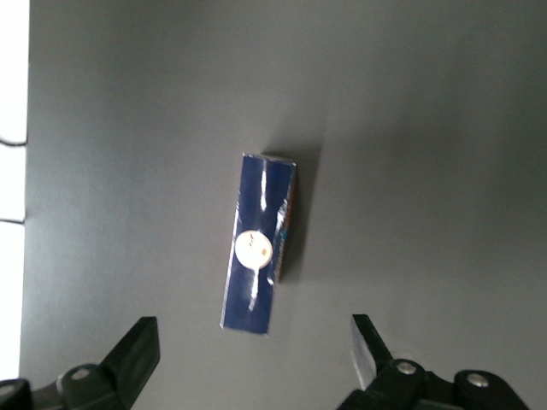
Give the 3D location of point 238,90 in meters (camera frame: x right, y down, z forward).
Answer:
(-0.043, -0.134, 0.370)

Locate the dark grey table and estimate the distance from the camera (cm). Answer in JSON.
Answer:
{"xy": [427, 128], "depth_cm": 36.0}

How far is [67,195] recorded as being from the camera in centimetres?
41.0

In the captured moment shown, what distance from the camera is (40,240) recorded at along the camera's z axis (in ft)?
1.389

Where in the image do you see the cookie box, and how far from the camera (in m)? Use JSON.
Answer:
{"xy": [258, 243], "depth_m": 0.266}

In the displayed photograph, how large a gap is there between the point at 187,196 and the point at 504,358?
0.426 m

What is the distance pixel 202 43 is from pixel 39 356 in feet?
1.524

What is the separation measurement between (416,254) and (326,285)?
11.1 centimetres

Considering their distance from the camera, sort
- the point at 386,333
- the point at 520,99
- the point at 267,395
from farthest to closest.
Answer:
the point at 267,395 → the point at 386,333 → the point at 520,99

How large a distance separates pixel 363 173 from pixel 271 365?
266 mm

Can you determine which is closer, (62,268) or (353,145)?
(353,145)

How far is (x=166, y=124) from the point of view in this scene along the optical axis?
0.384 meters

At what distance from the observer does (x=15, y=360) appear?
0.458m

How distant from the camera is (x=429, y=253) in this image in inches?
15.03

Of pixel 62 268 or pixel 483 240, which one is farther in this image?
pixel 62 268

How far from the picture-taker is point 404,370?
100 mm

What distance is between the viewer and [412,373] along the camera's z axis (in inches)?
3.89

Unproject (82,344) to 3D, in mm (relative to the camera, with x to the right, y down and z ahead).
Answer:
(-260, 182, 443)

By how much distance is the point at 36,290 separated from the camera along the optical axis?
0.436 m
